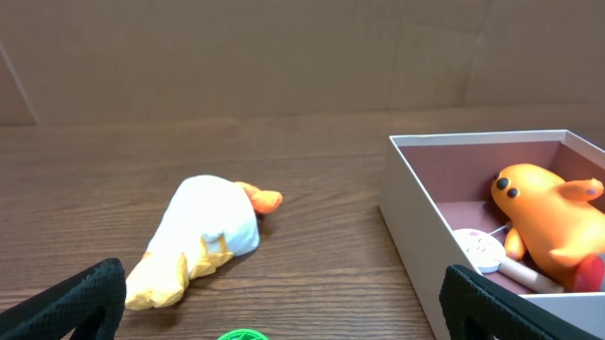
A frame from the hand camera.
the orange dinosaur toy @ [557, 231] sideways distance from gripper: right 23 centimetres
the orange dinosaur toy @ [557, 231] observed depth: 27 centimetres
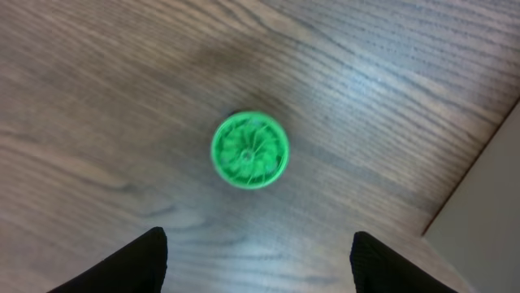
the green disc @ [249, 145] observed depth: 17 centimetres
